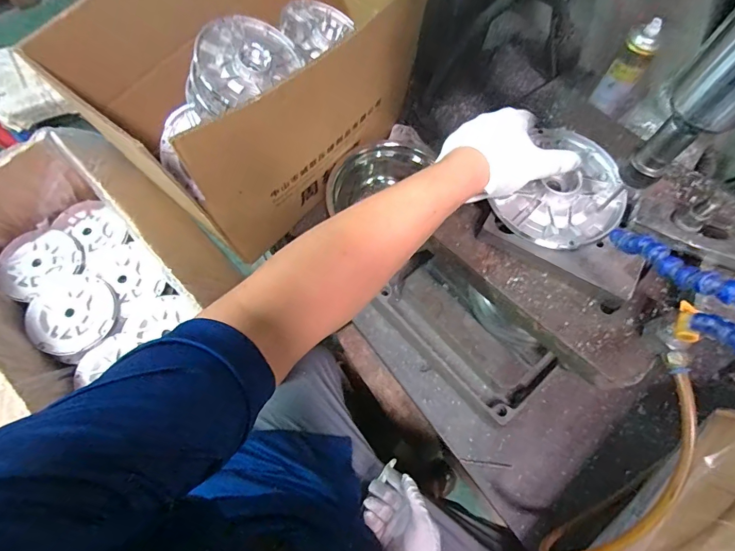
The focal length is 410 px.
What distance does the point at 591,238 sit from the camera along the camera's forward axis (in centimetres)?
38.9

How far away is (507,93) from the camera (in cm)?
95.4

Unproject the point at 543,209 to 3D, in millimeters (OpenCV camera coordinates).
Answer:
(173, -63, 400)

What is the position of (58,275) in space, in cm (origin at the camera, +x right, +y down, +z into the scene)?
(-53.6, 0.3, 72.9)

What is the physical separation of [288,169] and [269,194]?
52mm

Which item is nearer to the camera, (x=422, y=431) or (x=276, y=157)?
(x=276, y=157)

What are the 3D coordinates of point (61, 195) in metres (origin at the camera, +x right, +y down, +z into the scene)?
(-0.554, -0.140, 0.774)

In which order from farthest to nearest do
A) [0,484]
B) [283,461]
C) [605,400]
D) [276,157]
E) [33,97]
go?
[33,97] → [605,400] → [276,157] → [283,461] → [0,484]

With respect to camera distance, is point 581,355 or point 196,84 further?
point 196,84

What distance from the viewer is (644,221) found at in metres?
0.386

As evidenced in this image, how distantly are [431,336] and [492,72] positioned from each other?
66.3 cm

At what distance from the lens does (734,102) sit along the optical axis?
0.849 ft

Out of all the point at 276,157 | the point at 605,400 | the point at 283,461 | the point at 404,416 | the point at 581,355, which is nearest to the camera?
the point at 581,355

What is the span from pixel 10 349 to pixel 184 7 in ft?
1.875

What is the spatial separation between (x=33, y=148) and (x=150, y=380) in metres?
0.678

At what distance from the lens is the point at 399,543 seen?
1.668 ft

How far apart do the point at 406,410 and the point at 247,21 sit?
33.93 inches

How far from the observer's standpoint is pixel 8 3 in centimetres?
177.7

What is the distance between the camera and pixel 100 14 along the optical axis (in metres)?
0.571

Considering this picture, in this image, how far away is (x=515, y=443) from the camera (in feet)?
2.060

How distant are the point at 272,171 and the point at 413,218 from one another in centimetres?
34.2

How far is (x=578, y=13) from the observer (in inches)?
41.02

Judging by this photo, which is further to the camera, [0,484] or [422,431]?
[422,431]
